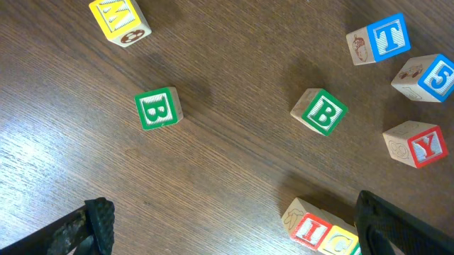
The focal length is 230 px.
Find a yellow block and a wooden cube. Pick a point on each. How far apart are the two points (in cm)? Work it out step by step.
Yellow block: pixel (339, 243), depth ~ 21.3 cm
Wooden cube: pixel (413, 139), depth ~ 19.9 cm
Difference across the image ~ 11.4 cm
Depth difference = 21.3 - 19.9 = 1.4 cm
Distance = sqrt(difference across the image**2 + depth difference**2) = sqrt(11.4**2 + 1.4**2) = 11.5 cm
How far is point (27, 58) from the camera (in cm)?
20.7
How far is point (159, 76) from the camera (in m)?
0.212
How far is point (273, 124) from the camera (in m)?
0.223
